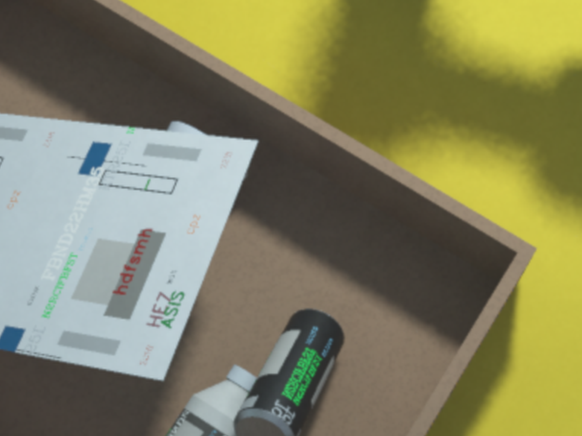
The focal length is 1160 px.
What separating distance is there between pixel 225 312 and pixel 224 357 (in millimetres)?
42

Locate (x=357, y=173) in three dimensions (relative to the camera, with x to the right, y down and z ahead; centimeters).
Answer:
(5.9, -3.9, 103.6)

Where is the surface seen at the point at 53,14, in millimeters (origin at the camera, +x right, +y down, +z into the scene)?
(-233, -202, 1175)

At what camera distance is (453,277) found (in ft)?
3.530

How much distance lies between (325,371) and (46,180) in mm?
285

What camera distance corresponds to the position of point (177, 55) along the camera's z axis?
1.047 m

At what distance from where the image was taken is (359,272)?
1.083 metres

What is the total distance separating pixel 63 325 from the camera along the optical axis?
3.003 ft

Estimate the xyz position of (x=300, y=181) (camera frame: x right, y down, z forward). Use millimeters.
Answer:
(9, -35, 1111)

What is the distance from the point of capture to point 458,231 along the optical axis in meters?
1.008

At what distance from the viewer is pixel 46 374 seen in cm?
107.6

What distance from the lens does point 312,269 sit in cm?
108.7

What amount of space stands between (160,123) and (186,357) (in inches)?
9.00

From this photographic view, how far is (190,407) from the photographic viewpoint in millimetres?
1008

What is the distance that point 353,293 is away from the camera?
107.8 cm
